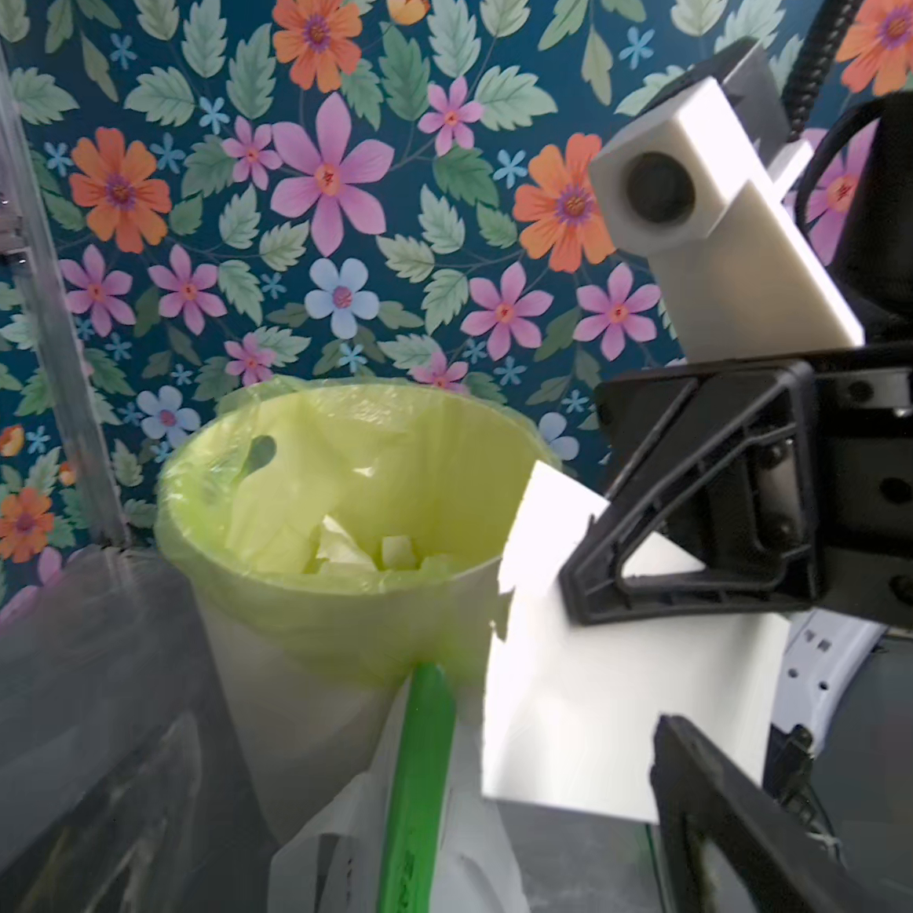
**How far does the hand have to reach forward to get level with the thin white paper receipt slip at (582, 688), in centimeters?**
It's 3.4 centimeters.

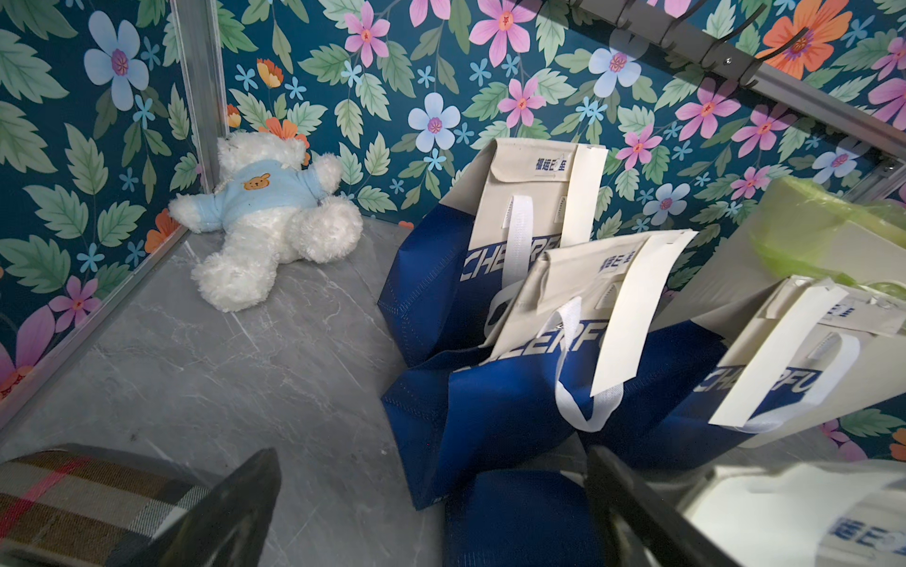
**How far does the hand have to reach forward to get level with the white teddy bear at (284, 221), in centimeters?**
It's 33.9 centimeters.

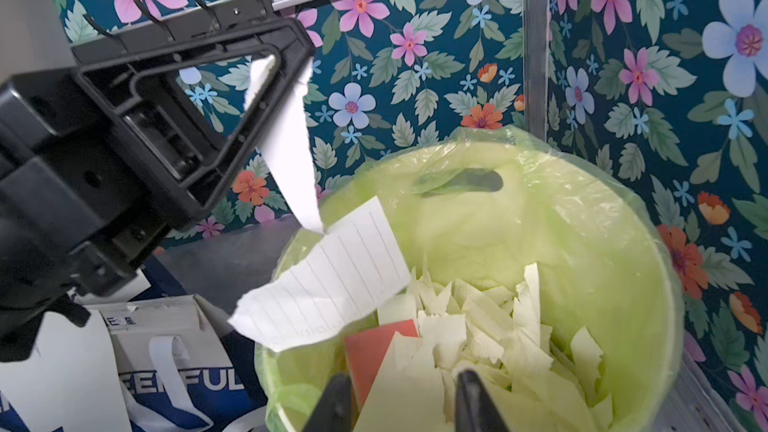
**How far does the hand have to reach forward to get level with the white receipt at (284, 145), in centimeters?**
It's 8.0 centimeters.

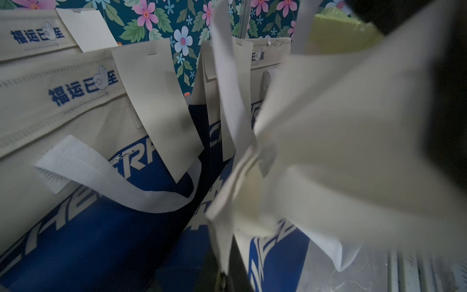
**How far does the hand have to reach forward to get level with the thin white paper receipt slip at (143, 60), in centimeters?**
It's 11.6 centimeters.

